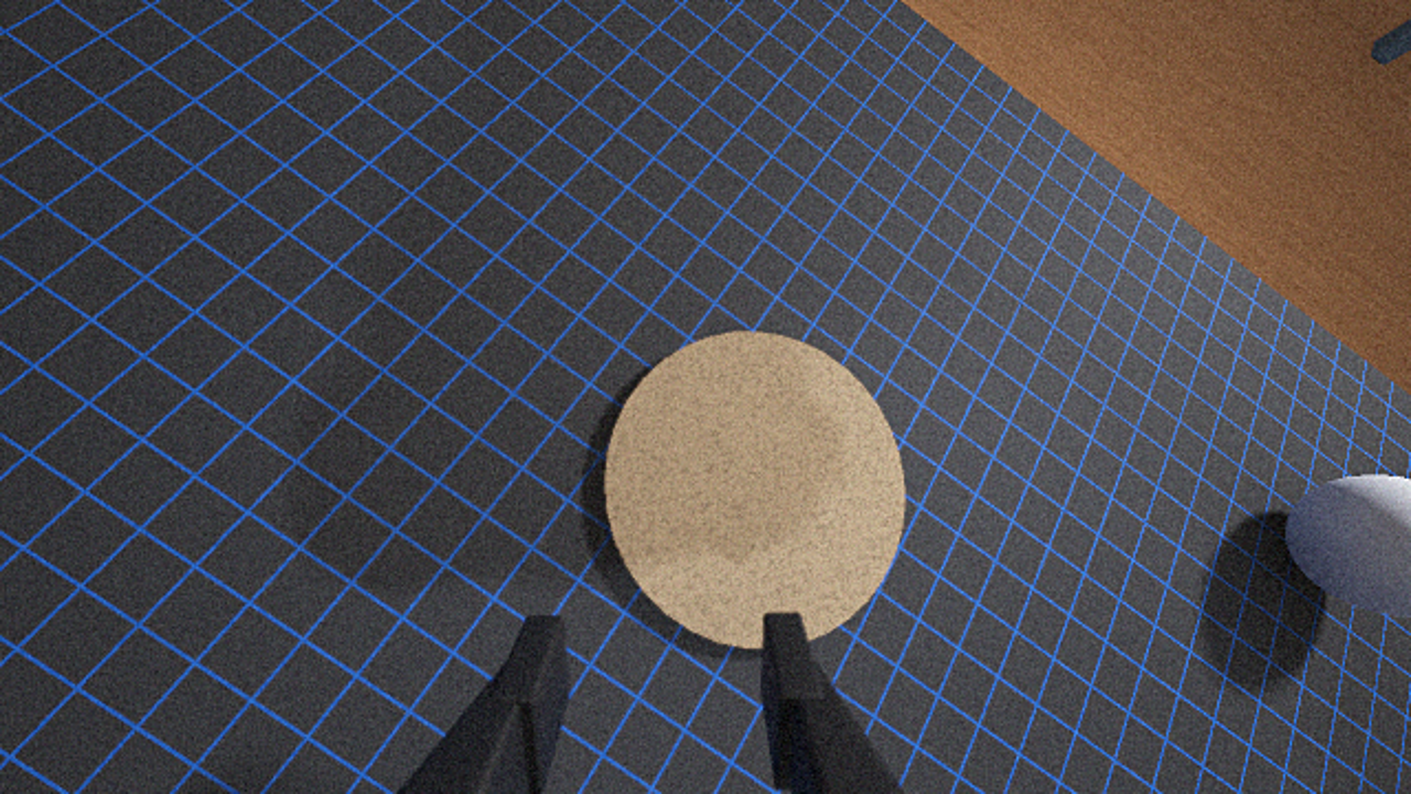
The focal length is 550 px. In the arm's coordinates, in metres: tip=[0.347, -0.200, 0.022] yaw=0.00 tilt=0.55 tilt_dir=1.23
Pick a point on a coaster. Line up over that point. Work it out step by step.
Coaster: pixel (755, 488)
Spot straight below the gripper: (642, 625)
Gap right in the image ~ 0.030 m
Gap up in the image ~ 0.034 m
Image right, in the arm's axes = (cos(yaw), sin(yaw)) = (cos(0.00), sin(0.00)) = (1.000, 0.000)
Image up, in the arm's axes = (-sin(yaw), cos(yaw)) = (0.000, 1.000)
Move = gap right * image right + gap up * image up = 0.030 * (1.000, 0.000) + 0.034 * (0.000, 1.000) = (0.030, 0.034) m
New position = tip + move = (0.347, -0.200) + (0.030, 0.034) = (0.377, -0.166) m
Length of the move = sqrt(0.030**2 + 0.034**2) = 0.045 m
Lined up already (within 0.02 m)? 0.045 >= 0.02, so no
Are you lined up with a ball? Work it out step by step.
Ball: pixel (1356, 541)
Spot straight below the gripper: (642, 625)
Gap right in the image ~ 0.209 m
Gap up in the image ~ 0.019 m
Image right, in the arm's axes = (cos(yaw), sin(yaw)) = (cos(0.00), sin(0.00)) = (1.000, 0.000)
Image up, in the arm's axes = (-sin(yaw), cos(yaw)) = (0.000, 1.000)
Move = gap right * image right + gap up * image up = 0.209 * (1.000, 0.000) + 0.019 * (0.000, 1.000) = (0.209, 0.019) m
New position = tip + move = (0.347, -0.200) + (0.209, 0.019) = (0.556, -0.181) m
Length of the move = sqrt(0.209**2 + 0.019**2) = 0.210 m
Lined up (within 0.02 m)? 0.210 >= 0.02, so no
